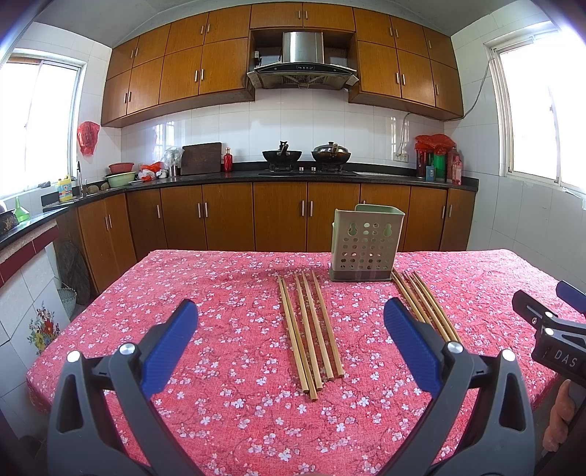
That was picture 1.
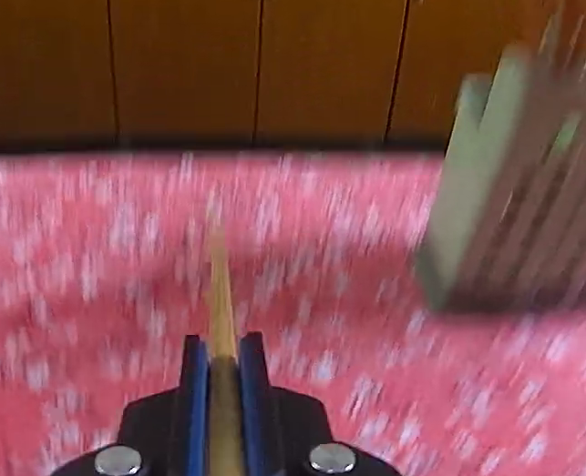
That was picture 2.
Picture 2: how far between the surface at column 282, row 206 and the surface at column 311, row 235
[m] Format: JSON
{"result_m": 0.03}

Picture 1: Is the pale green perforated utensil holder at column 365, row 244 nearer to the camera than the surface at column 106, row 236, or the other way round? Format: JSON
{"result": "pale green perforated utensil holder at column 365, row 244"}

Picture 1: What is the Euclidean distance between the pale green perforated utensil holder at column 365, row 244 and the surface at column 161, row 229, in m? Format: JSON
{"result_m": 1.69}

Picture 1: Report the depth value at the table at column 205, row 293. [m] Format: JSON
{"result_m": 0.37}

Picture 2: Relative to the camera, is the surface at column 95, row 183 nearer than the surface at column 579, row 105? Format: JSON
{"result": false}

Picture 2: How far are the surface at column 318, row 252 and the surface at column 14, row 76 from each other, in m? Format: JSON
{"result_m": 1.29}

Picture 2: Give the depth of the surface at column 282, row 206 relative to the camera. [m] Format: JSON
{"result_m": 0.35}

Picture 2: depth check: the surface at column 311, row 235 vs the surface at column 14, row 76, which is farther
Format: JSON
{"result": "surface at column 14, row 76"}

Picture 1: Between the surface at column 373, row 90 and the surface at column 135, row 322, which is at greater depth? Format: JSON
{"result": "surface at column 373, row 90"}

